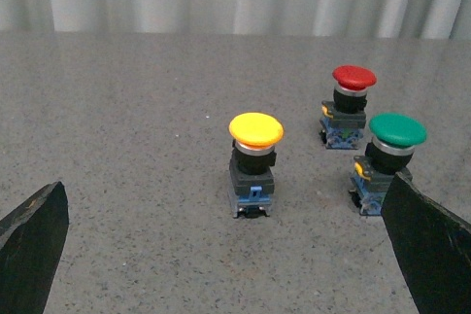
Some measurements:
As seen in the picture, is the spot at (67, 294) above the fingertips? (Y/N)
N

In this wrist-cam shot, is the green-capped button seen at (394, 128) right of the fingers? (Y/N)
Y

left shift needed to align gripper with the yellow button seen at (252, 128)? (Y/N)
N

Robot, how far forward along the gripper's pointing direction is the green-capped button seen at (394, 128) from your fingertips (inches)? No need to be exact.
6

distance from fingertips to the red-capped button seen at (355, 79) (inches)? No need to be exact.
11

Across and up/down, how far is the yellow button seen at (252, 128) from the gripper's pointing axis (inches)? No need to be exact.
right by 2, then down by 3

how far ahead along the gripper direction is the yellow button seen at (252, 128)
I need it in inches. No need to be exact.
6

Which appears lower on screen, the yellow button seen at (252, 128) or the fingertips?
the fingertips

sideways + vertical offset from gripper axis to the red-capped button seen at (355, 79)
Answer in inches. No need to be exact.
right by 6, then down by 3

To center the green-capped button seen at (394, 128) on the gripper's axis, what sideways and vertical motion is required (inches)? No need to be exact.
right by 5, then down by 3

